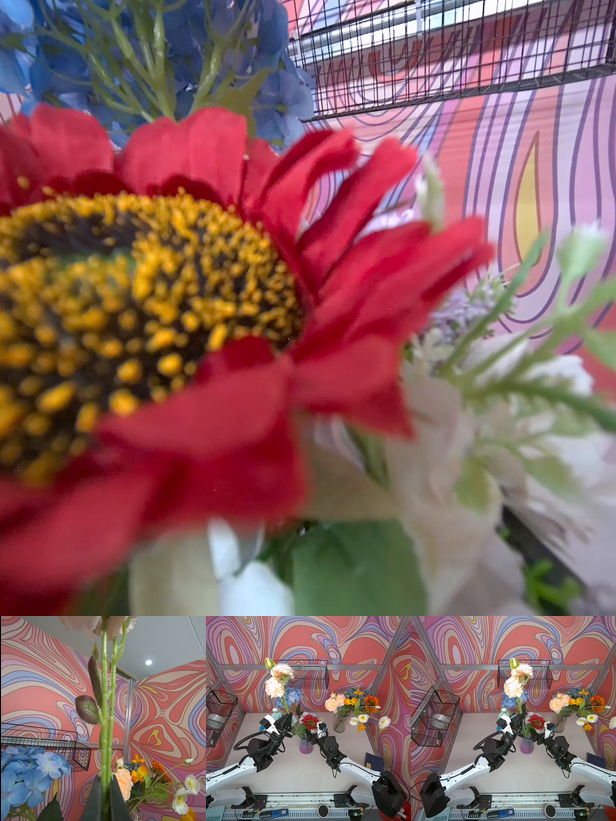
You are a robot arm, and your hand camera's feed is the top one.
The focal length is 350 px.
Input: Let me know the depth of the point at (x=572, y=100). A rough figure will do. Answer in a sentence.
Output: The distance between the camera and the point at (x=572, y=100) comes out to 0.37 m.
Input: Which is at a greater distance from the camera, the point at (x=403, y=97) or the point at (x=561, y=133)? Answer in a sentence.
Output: Of the point at (x=403, y=97) and the point at (x=561, y=133), the camera is farther from the point at (x=403, y=97).
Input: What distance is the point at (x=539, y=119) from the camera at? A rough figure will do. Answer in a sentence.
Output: In camera coordinates, the point at (x=539, y=119) has a depth of 0.39 m.
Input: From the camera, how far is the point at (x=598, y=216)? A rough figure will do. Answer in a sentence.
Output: The estimated depth of the point at (x=598, y=216) from the camera is 0.39 m.
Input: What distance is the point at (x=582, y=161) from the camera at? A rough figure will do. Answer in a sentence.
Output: Measured from the camera, the point at (x=582, y=161) is 0.38 m away.
